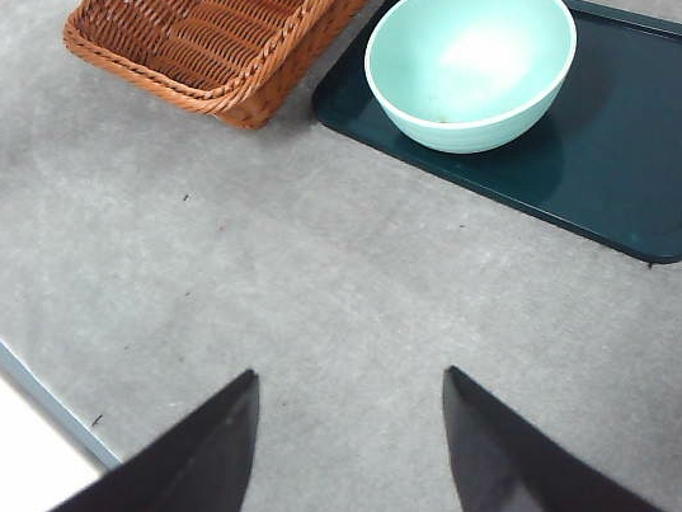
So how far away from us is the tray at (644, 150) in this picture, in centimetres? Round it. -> 34 centimetres
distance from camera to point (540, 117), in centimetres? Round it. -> 33 centimetres
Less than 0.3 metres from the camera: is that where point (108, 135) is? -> No
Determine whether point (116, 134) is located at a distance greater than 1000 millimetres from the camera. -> No
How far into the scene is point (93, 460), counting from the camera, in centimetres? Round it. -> 34 centimetres
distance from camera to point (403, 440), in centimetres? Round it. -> 30 centimetres
